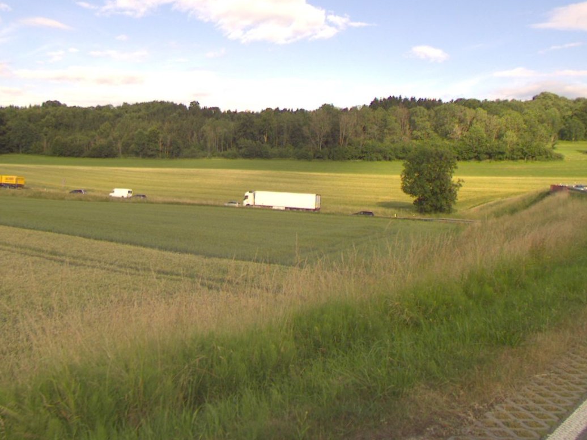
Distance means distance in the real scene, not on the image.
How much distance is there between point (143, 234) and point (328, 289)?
958 inches

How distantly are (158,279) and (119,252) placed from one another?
10417mm

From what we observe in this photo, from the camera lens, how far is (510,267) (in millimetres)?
10874

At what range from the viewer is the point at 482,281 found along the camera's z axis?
30.9 ft

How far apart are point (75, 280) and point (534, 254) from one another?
23330 mm

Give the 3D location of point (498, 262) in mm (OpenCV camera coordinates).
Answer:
(3598, 714, 11033)

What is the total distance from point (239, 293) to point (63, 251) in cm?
1593

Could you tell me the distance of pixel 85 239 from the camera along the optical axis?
4472 centimetres

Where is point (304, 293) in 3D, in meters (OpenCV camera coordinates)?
(0.45, 3.65, 30.22)

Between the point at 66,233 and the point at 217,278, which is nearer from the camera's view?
the point at 217,278

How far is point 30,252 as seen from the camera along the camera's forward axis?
3666cm

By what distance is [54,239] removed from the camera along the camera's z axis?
4337 centimetres

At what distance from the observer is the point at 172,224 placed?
64155mm

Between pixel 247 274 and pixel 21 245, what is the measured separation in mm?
17641

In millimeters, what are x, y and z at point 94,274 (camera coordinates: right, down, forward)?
(-11135, 3033, 30492)

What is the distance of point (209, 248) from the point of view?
4478cm

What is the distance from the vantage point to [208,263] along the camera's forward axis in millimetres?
37382

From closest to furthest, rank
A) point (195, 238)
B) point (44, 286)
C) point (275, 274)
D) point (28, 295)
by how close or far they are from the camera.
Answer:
1. point (28, 295)
2. point (44, 286)
3. point (275, 274)
4. point (195, 238)

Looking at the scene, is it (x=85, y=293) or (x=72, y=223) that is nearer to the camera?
(x=85, y=293)

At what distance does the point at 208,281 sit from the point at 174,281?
184cm

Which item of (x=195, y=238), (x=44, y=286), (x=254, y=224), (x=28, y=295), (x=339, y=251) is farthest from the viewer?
(x=254, y=224)

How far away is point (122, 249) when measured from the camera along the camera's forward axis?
41.1 meters

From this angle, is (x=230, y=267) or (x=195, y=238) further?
(x=195, y=238)
